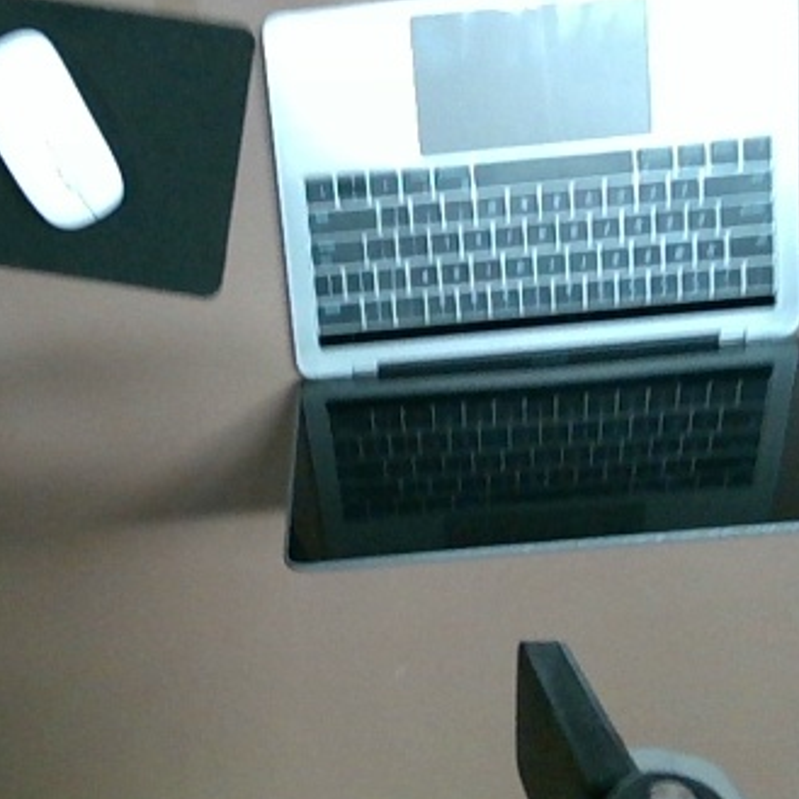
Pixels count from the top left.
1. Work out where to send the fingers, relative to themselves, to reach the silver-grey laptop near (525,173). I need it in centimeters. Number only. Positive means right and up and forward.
(13.8, 10.8, 39.2)
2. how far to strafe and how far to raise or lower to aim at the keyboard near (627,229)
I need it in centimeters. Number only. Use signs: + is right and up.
(19.8, 7.6)
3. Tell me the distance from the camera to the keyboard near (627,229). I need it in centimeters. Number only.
54.8
